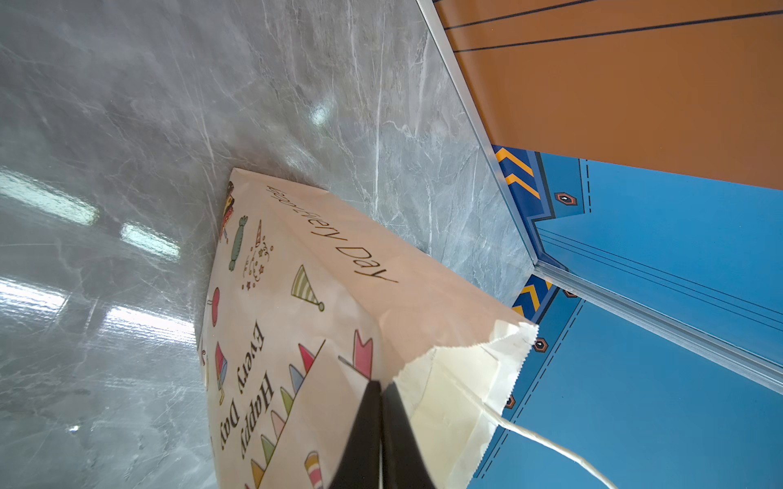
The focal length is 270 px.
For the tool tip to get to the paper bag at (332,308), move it 20 millimetres to the left, 15 millimetres up and 25 millimetres forward.
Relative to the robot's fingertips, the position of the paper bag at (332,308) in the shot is higher.
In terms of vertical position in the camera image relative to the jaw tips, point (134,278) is further up.
